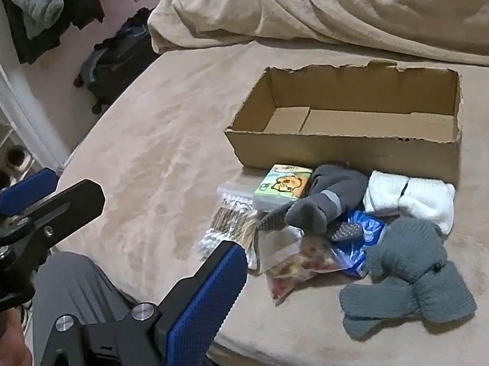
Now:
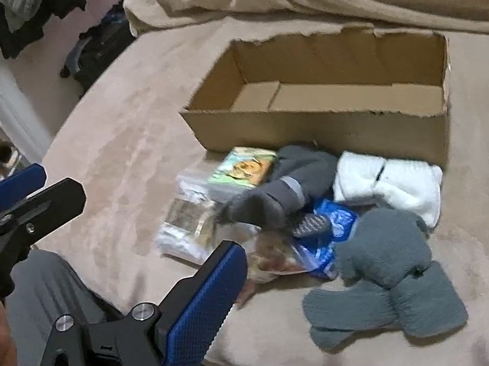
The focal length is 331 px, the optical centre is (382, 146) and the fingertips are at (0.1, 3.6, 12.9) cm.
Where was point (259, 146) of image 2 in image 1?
[297, 164]
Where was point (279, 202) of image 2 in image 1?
[324, 211]
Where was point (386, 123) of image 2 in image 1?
[410, 147]
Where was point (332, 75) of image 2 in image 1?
[358, 103]
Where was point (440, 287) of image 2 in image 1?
[454, 282]
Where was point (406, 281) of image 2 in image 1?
[427, 276]
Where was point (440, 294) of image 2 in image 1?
[454, 287]
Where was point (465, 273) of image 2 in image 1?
[473, 273]
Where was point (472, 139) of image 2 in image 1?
[479, 161]
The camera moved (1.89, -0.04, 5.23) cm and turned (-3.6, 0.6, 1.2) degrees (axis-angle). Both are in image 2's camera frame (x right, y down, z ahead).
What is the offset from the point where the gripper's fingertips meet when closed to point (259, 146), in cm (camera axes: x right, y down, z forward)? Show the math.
Same point in image 1: (297, 164)
Lens distortion: too large to triangulate
Estimated depth ≈ 29.6 cm
Right of the camera ≈ -11.6 cm
Down from the camera ≈ 0.0 cm
From the fingertips = (right, down, depth) - fingertips = (-11.6, 0.0, 29.6) - (0.1, 3.6, 12.9) = (-11.7, -3.6, 16.7) cm
If I closed now, would that point be between the fingertips? no
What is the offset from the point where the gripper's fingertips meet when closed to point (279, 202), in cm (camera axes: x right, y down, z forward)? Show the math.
Same point in image 1: (324, 211)
Lens distortion: small
Corrected for the turn = (324, 211) rotated by (3.6, -0.6, -1.2) degrees = (322, 191)
Disparity in x = 322 - 279 = 43 px
Pixels from centre = 322 - 382 = -60 px
Depth = (focal length · move right - pixels from centre · move ahead) / disparity = (331 · 1.89 - (-60) · 5.23) / 43 = (625.59 - (-313.8)) / 43 = 939.39 / 43 = 21.8 cm
Right of the camera ≈ -7.1 cm
Down from the camera ≈ 3.9 cm
From the fingertips = (right, down, depth) - fingertips = (-7.1, 3.9, 21.8) - (0.1, 3.6, 12.9) = (-7.2, 0.3, 8.9) cm
If I closed now, would that point be between the fingertips? no
